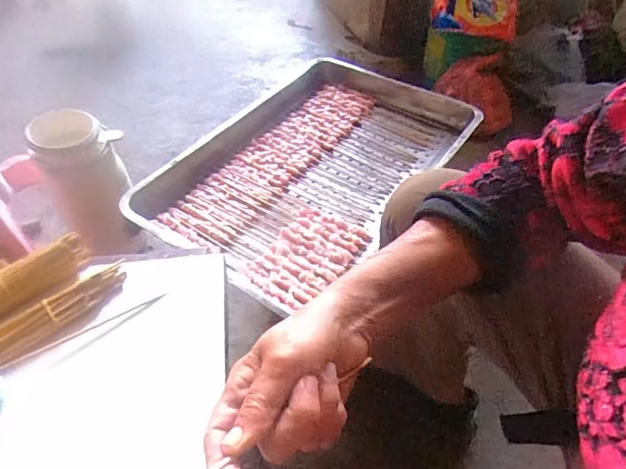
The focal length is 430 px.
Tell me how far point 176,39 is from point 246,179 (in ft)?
2.190

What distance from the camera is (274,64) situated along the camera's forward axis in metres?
1.222

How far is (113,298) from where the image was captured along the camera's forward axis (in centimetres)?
41.5

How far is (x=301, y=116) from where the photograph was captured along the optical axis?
0.821 meters

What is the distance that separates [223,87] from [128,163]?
37.7 cm

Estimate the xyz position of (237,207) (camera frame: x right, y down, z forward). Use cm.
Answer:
(-11.9, -4.3, 68.9)

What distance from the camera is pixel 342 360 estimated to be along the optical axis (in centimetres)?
29.0

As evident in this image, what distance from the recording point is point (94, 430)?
0.357 m

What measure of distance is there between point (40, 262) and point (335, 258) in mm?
373

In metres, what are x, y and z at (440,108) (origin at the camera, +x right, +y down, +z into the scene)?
(0.256, -0.253, 0.874)

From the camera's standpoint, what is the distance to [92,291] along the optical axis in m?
0.406

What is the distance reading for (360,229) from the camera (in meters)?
0.687

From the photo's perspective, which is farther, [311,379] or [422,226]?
[422,226]

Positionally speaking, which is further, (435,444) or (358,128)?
(358,128)

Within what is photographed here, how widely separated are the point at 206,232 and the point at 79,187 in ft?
0.906

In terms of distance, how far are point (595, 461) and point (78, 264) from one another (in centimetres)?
44.5

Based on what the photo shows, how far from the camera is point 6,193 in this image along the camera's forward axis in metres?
0.777

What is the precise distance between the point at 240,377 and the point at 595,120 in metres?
0.287

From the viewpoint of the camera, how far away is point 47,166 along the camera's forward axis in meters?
0.716

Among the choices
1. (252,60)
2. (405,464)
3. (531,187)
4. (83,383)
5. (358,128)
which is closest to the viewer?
(531,187)

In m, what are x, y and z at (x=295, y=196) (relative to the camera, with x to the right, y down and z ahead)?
(-0.028, -0.063, 0.719)

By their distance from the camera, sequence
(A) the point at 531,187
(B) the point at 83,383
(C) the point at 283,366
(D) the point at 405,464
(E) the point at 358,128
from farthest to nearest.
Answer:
1. (E) the point at 358,128
2. (D) the point at 405,464
3. (B) the point at 83,383
4. (A) the point at 531,187
5. (C) the point at 283,366

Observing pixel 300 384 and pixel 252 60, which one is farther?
pixel 252 60
